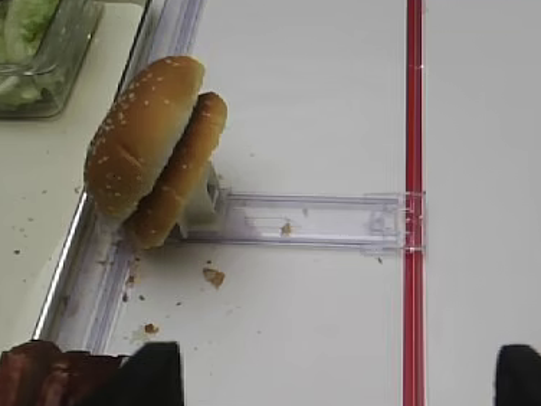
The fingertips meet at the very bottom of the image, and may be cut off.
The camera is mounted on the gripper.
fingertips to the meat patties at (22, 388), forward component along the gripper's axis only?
Around 0.149 m forward.
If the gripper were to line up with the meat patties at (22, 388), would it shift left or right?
Left, judging by the image.
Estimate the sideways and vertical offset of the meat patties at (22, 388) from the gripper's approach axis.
Move 0.132 m left and 0.106 m down.
